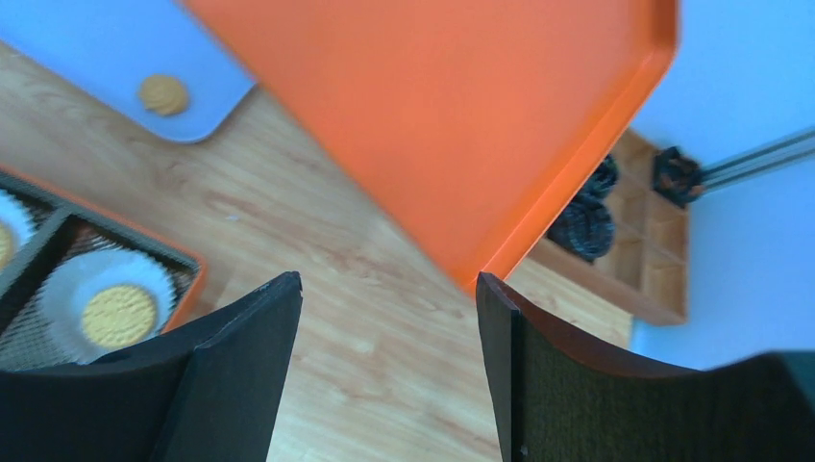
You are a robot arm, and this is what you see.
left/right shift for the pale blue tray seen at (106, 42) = Left 273 mm.
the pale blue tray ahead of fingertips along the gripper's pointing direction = 296 mm.
